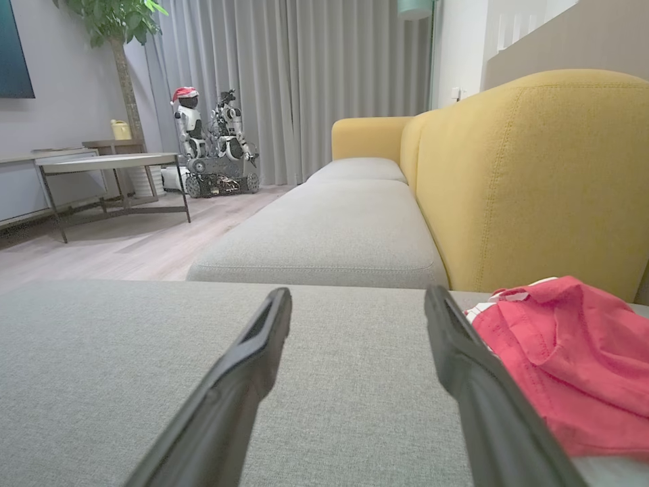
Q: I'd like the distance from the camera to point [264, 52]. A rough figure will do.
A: About 3.6 metres.
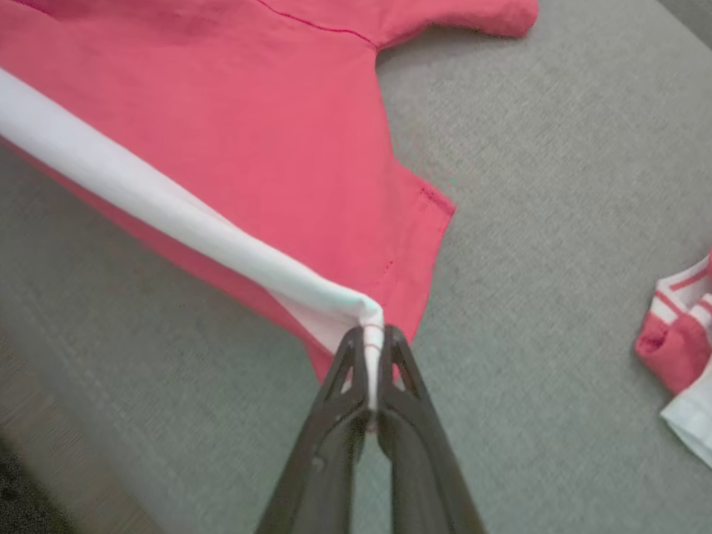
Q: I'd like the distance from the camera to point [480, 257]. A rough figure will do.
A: About 0.2 metres.
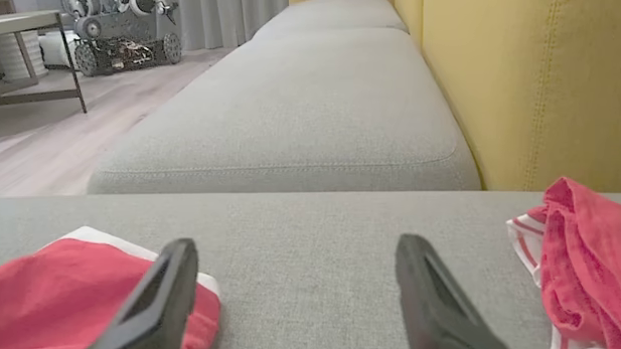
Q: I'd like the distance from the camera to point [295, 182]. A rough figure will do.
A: About 0.6 metres.
